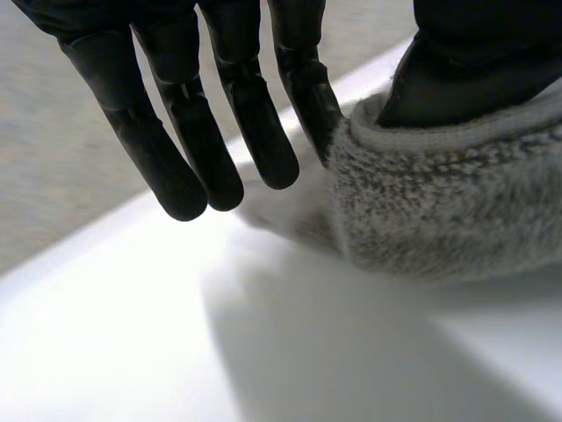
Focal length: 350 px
Taking 0.86 m as the threshold, is the point at (270, 52) beyond it from the camera? Return a boolean.

false

i need the depth for the point at (69, 84)

0.483 m

What's the depth to the point at (276, 82)?

0.590 m

Compute the norm of the vector from the point at (156, 94) to the point at (276, 82).

0.198 m

Length of the straight line joining the point at (270, 52) and the point at (69, 84)?

0.307 m

Distance from camera to the point at (85, 167): does it exceed 0.71 m? Return a boolean.

false

Does the point at (97, 185) lie beyond 0.8 m of the camera? Return a boolean.

false

